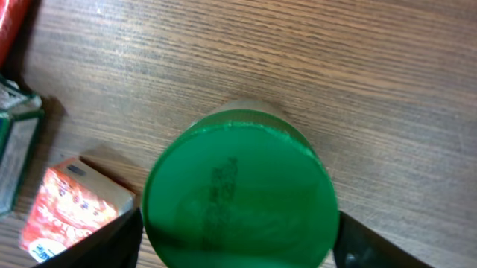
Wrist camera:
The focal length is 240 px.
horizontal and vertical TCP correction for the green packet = Left by 13.9 centimetres, up by 2.4 centimetres.
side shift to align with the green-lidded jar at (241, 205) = Right by 0.2 centimetres.
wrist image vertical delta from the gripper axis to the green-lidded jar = Up by 2.1 centimetres.
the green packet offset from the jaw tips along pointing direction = 7.5 centimetres.
